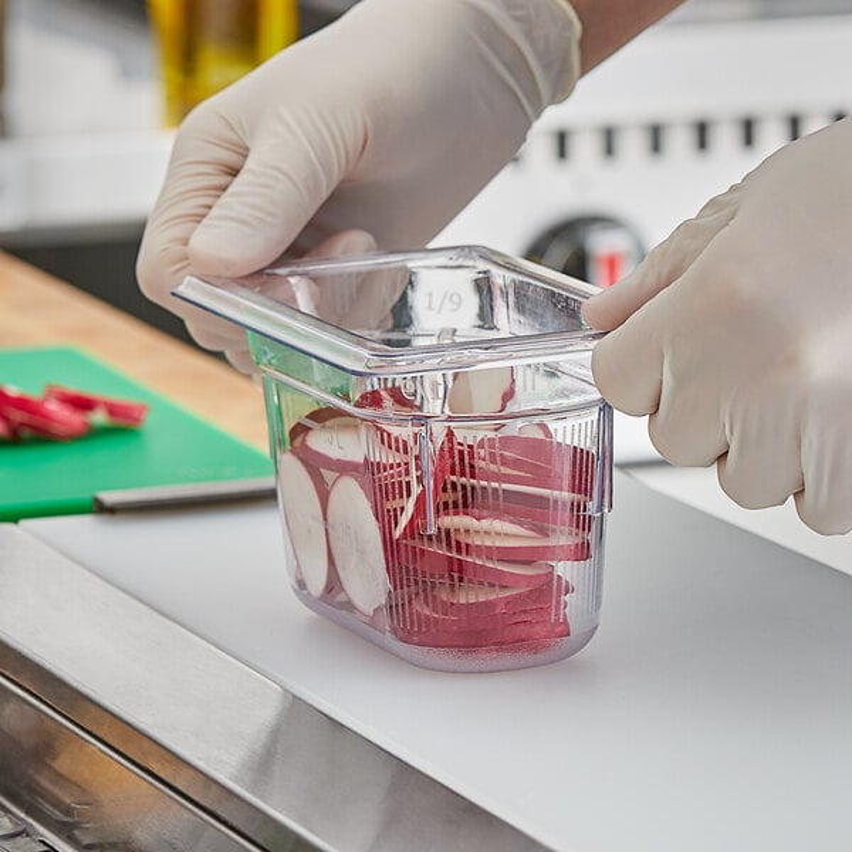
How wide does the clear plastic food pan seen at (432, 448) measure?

9.9 centimetres

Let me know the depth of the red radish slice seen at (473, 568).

75.0 centimetres

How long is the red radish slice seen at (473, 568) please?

4.4 centimetres

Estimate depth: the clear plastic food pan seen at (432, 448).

74.7 centimetres

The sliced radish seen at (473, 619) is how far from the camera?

76.0 centimetres

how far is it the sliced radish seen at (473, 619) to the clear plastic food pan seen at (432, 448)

5.3 centimetres

